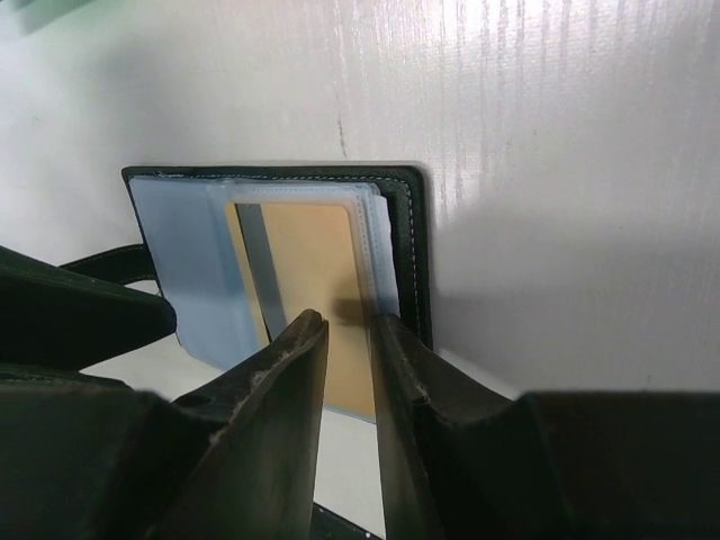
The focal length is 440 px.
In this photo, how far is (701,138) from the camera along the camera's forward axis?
3.60 inches

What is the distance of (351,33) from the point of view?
0.123 metres

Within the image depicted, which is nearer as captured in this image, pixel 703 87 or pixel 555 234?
pixel 703 87

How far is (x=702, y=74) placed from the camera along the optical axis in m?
0.088

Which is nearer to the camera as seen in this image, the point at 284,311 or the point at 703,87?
the point at 703,87

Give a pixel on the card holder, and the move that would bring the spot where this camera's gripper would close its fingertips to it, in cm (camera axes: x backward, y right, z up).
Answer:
(191, 259), offset (-4.0, -7.0, 2.4)

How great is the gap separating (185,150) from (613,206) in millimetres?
156

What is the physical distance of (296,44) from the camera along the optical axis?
134mm

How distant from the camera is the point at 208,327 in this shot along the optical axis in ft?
0.672

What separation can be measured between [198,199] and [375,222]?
0.079 metres

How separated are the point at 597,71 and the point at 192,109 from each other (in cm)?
13.9

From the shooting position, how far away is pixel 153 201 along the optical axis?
19.0 cm

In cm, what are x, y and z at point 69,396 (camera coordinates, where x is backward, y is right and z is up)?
(-3.2, -2.2, -0.9)

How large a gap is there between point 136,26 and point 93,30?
3.0cm

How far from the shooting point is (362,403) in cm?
16.7

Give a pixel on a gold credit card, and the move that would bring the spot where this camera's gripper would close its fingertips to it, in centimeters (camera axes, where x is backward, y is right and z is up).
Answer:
(315, 259), offset (0.1, -1.2, 2.2)

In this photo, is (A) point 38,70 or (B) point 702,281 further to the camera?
(A) point 38,70

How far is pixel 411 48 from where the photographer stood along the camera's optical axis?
0.116 m

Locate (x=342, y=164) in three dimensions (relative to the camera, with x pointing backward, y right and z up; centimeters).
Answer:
(-14.1, -0.6, 3.4)
